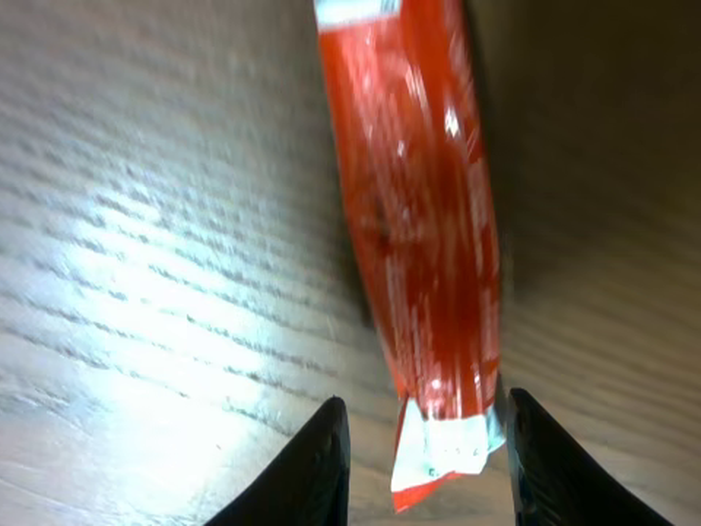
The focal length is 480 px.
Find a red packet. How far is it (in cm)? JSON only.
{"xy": [393, 41], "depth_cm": 8.5}
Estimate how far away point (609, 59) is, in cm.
10.4
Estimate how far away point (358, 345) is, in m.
0.118
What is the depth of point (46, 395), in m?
0.109
